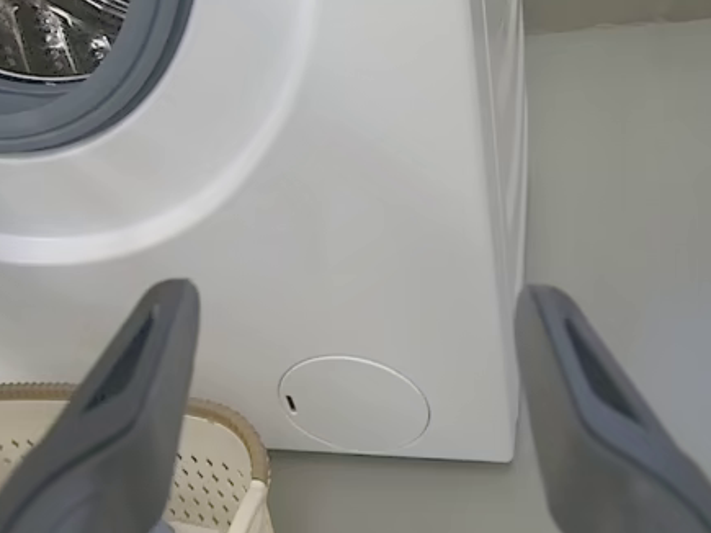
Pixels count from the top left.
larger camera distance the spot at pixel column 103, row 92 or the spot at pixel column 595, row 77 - the spot at pixel column 595, row 77
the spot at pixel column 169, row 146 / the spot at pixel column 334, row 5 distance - 14.5 centimetres
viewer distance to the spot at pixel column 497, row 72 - 46.1 centimetres
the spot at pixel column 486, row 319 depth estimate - 47.8 centimetres
